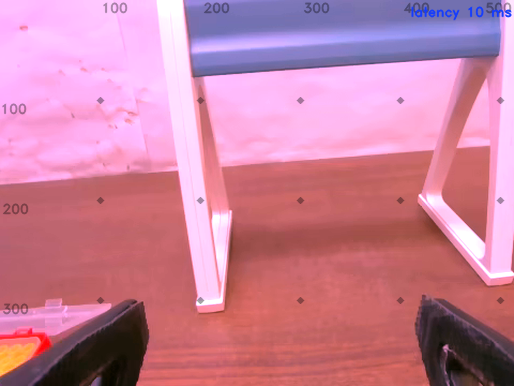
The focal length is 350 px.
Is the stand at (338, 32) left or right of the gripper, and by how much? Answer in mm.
Right: 42 mm
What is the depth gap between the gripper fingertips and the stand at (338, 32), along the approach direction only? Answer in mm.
249 mm
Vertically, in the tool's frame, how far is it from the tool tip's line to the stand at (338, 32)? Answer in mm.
Up: 55 mm
